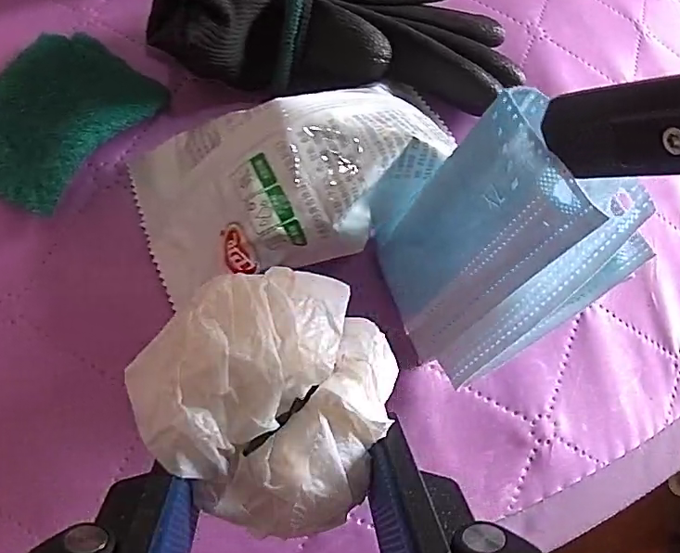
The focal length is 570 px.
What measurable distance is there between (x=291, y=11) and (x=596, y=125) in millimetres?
125

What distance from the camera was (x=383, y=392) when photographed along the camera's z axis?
0.11 meters

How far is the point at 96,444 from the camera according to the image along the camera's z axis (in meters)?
0.16

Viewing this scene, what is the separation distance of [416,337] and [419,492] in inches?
3.57

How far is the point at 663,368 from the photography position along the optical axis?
0.22 m

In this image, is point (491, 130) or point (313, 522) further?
point (491, 130)

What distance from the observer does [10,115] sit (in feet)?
0.60

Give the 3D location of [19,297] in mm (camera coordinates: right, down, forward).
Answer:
(-108, 7, 171)

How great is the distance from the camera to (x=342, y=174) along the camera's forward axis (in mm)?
167

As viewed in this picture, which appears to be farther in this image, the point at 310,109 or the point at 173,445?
the point at 310,109

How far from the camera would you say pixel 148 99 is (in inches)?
7.70

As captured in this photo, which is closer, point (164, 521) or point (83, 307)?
point (164, 521)

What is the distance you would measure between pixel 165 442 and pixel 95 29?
0.642ft

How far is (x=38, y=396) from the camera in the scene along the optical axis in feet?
0.53

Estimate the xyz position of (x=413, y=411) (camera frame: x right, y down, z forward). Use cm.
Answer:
(2.5, 4.6, 18.9)

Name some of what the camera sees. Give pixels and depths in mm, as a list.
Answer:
- blue face mask [513, 247]: 140 mm

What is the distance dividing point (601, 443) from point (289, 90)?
0.600 feet

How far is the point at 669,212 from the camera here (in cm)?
24.1
